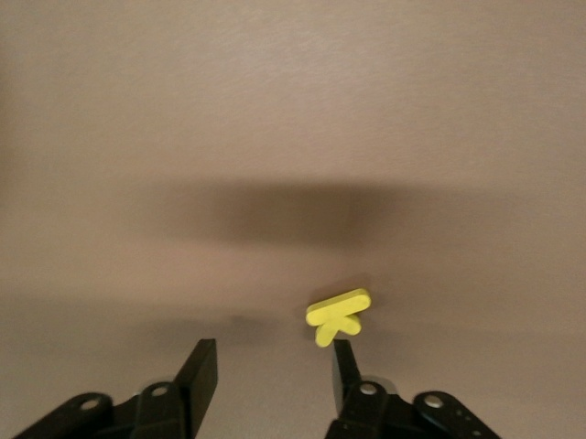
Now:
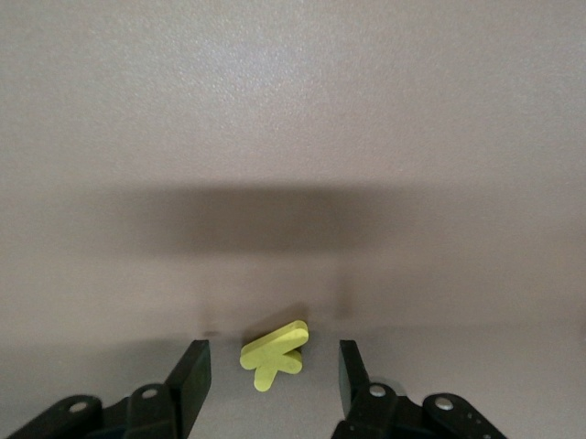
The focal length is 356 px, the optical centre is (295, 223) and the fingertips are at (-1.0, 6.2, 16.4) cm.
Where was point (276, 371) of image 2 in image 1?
[336, 330]
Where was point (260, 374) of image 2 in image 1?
[322, 331]
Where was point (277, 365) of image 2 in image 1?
[338, 325]
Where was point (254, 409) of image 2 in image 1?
[313, 361]
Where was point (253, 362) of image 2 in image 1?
[317, 320]
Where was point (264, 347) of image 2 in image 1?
[328, 307]
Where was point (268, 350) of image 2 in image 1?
[332, 311]
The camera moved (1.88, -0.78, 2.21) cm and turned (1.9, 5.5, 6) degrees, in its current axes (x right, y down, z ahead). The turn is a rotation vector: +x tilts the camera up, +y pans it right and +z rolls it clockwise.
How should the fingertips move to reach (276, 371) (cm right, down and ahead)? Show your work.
In image 1: (336, 330)
Lens distortion: small
With the camera's turn undone = (336, 330) rotated by (-1.9, -5.5, -6) degrees = (314, 339)
Shift in x = 314 − 276 = 38 px
Pixels from centre = 314 − 295 = 19 px
Depth = (focal length × move right − pixels from centre × move ahead) ÷ shift = (356 × 1.88 − 19 × 2.21) ÷ 38 = (669.28 − 41.99) ÷ 38 = 627.29 ÷ 38 = 16.5 cm
Right of the camera = (x − centre x) × depth ÷ focal length = (276 − 295) × 16.5 ÷ 356 = -0.9 cm
Down from the camera = (y − centre y) × depth ÷ focal length = (371 − 223) × 16.5 ÷ 356 = 6.9 cm
Offset = (right, down, depth) − fingertips = (-0.9, 6.9, 16.5) − (-1.0, 6.2, 16.4) = (0.1, 0.7, 0.1) cm
Would the fingertips close on that exact spot? yes
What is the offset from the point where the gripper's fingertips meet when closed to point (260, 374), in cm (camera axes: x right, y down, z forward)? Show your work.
In image 1: (322, 331)
Lens distortion: small
With the camera's turn undone = (322, 331) rotated by (-1.9, -5.5, -6) degrees = (300, 342)
Shift in x = 300 − 260 = 40 px
Pixels from centre = 300 − 295 = 5 px
Depth = (focal length × move right − pixels from centre × move ahead) ÷ shift = (356 × 1.88 − 5 × 2.21) ÷ 40 = (669.28 − 11.05) ÷ 40 = 658.23 ÷ 40 = 16.5 cm
Right of the camera = (x − centre x) × depth ÷ focal length = (260 − 295) × 16.5 ÷ 356 = -1.6 cm
Down from the camera = (y − centre y) × depth ÷ focal length = (374 − 223) × 16.5 ÷ 356 = 7.0 cm
Offset = (right, down, depth) − fingertips = (-1.6, 7.0, 16.5) − (-1.0, 6.2, 16.4) = (-0.6, 0.8, 0.1) cm
Would the fingertips close on that exact spot? yes
